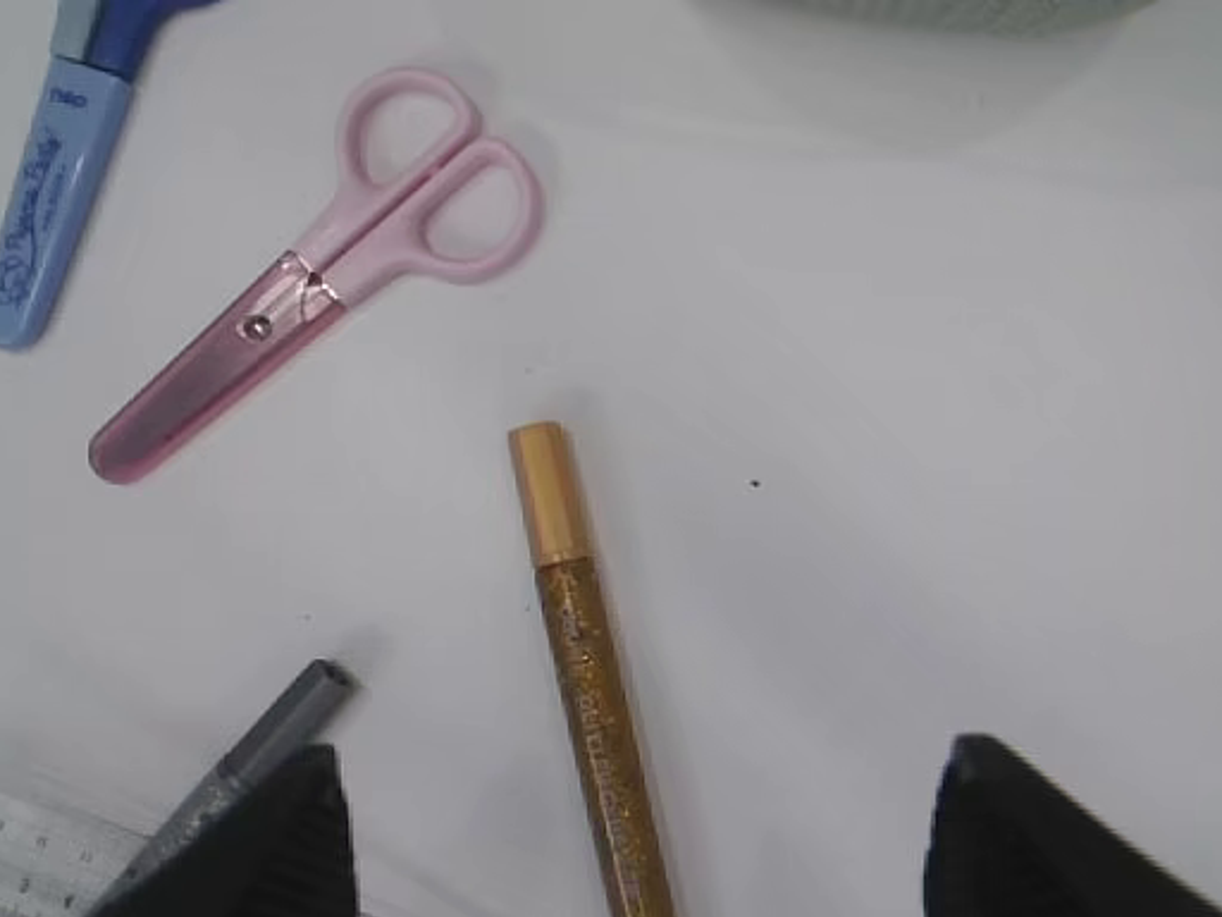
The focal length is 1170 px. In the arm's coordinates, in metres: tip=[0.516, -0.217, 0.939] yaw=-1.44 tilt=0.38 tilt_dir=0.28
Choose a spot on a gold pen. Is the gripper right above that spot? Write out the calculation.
Gold pen: at (583, 650)
Going straight down, the gripper lands at: (657, 606)
Gap right in the picture ~ -0.016 m
Gap up in the picture ~ -0.008 m
Picture right, in the arm's axes = (cos(yaw), sin(yaw)) = (cos(-1.44), sin(-1.44)) = (0.130, -0.991)
Picture up, in the arm's axes = (-sin(yaw), cos(yaw)) = (0.991, 0.130)
Move = gap right * picture right + gap up * picture up = -0.016 * (0.130, -0.991) + (-0.008) * (0.991, 0.130) = (-0.010, 0.015) m
New position = tip + move = (0.516, -0.217) + (-0.010, 0.015) = (0.506, -0.202) m
Distance to move = sqrt((-0.010)**2 + 0.015**2) = 0.018 m
Lined up (within 0.02 m)? 0.018 < 0.02, so yes
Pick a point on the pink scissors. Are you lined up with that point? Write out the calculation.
Pink scissors: at (366, 239)
Going straight down, the gripper lands at: (657, 606)
Gap right in the picture ~ -0.067 m
Gap up in the picture ~ 0.086 m
Picture right, in the arm's axes = (cos(yaw), sin(yaw)) = (cos(-1.44), sin(-1.44)) = (0.130, -0.991)
Picture up, in the arm's axes = (-sin(yaw), cos(yaw)) = (0.991, 0.130)
Move = gap right * picture right + gap up * picture up = -0.067 * (0.130, -0.991) + 0.086 * (0.991, 0.130) = (0.077, 0.078) m
New position = tip + move = (0.516, -0.217) + (0.077, 0.078) = (0.593, -0.139) m
Distance to move = sqrt(0.077**2 + 0.078**2) = 0.110 m
Lined up (within 0.02 m)? 0.110 >= 0.02, so no
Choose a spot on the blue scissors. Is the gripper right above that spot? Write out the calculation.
Blue scissors: at (101, 41)
Going straight down, the gripper lands at: (657, 606)
Gap right in the picture ~ -0.129 m
Gap up in the picture ~ 0.131 m
Picture right, in the arm's axes = (cos(yaw), sin(yaw)) = (cos(-1.44), sin(-1.44)) = (0.130, -0.991)
Picture up, in the arm's axes = (-sin(yaw), cos(yaw)) = (0.991, 0.130)
Move = gap right * picture right + gap up * picture up = -0.129 * (0.130, -0.991) + 0.131 * (0.991, 0.130) = (0.113, 0.145) m
New position = tip + move = (0.516, -0.217) + (0.113, 0.145) = (0.629, -0.072) m
Distance to move = sqrt(0.113**2 + 0.145**2) = 0.184 m
Lined up (within 0.02 m)? 0.184 >= 0.02, so no
